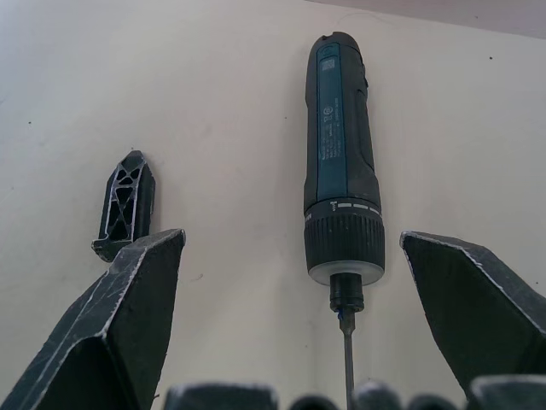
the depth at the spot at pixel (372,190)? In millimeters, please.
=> 158 mm
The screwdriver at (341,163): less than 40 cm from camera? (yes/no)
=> yes
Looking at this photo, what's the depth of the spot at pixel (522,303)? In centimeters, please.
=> 6.1 cm
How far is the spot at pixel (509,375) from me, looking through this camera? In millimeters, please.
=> 63 mm
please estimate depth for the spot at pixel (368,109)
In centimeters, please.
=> 21.8 cm
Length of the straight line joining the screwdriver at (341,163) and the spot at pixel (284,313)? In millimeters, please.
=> 77 mm
